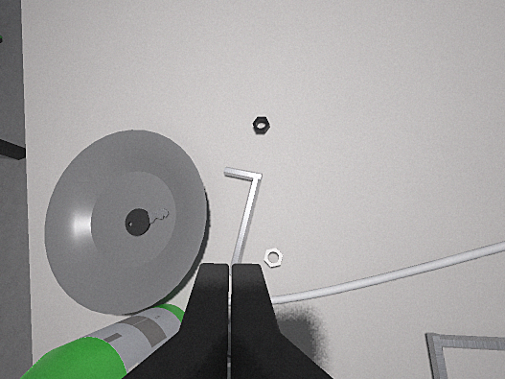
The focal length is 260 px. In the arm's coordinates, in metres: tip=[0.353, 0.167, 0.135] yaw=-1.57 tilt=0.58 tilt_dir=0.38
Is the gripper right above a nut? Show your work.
Nut: at (267, 259)
Where the gripper would land: (268, 264)
Gap right in the image ≈ 0.001 m
Gap up in the image ≈ 0.004 m
Image right, in the arm's axes = (cos(yaw), sin(yaw)) = (cos(-1.57), sin(-1.57)) = (0.001, -1.000)
Image up, in the arm's axes = (-sin(yaw), cos(yaw)) = (1.000, 0.001)
Move = gap right × image right + gap up × image up = 0.001 × (0.001, -1.000) + 0.004 × (1.000, 0.001) = (0.004, -0.001) m
New position = tip + move = (0.353, 0.167) + (0.004, -0.001) = (0.357, 0.166) m
Distance to move = √(0.004² + (-0.001)²) = 0.004 m
Lined up (within 0.02 m)? 0.004 < 0.02, so yes
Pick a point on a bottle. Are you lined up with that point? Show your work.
Bottle: at (84, 367)
Where the gripper would land: (268, 264)
Gap right in the image ≈ -0.070 m
Gap up in the image ≈ -0.039 m
Image right, in the arm's axes = (cos(yaw), sin(yaw)) = (cos(-1.57), sin(-1.57)) = (0.001, -1.000)
Image up, in the arm's axes = (-sin(yaw), cos(yaw)) = (1.000, 0.001)
Move = gap right × image right + gap up × image up = -0.070 × (0.001, -1.000) + (-0.039) × (1.000, 0.001) = (-0.039, 0.070) m
New position = tip + move = (0.353, 0.167) + (-0.039, 0.070) = (0.314, 0.237) m
Distance to move = √((-0.039)² + 0.070²) = 0.080 m
Lined up (within 0.02 m)? 0.080 ≥ 0.02, so no
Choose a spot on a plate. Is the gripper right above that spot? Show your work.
Plate: at (101, 213)
Where the gripper would land: (268, 264)
Gap right in the image ≈ -0.155 m
Gap up in the image ≈ 0.042 m
Image right, in the arm's axes = (cos(yaw), sin(yaw)) = (cos(-1.57), sin(-1.57)) = (0.001, -1.000)
Image up, in the arm's axes = (-sin(yaw), cos(yaw)) = (1.000, 0.001)
Move = gap right × image right + gap up × image up = -0.155 × (0.001, -1.000) + 0.042 × (1.000, 0.001) = (0.042, 0.155) m
New position = tip + move = (0.353, 0.167) + (0.042, 0.155) = (0.395, 0.322) m
Distance to move = √(0.042² + 0.155²) = 0.161 m
Lined up (within 0.02 m)? 0.161 ≥ 0.02, so no
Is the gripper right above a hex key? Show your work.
Hex key: at (247, 209)
Where the gripper would land: (268, 264)
Gap right in the image ≈ -0.015 m
Gap up in the image ≈ 0.043 m
Image right, in the arm's axes = (cos(yaw), sin(yaw)) = (cos(-1.57), sin(-1.57)) = (0.001, -1.000)
Image up, in the arm's axes = (-sin(yaw), cos(yaw)) = (1.000, 0.001)
Move = gap right × image right + gap up × image up = -0.015 × (0.001, -1.000) + 0.043 × (1.000, 0.001) = (0.043, 0.015) m
New position = tip + move = (0.353, 0.167) + (0.043, 0.015) = (0.396, 0.182) m
Distance to move = √(0.043² + 0.015²) = 0.046 m
Lined up (within 0.02 m)? 0.046 ≥ 0.02, so no
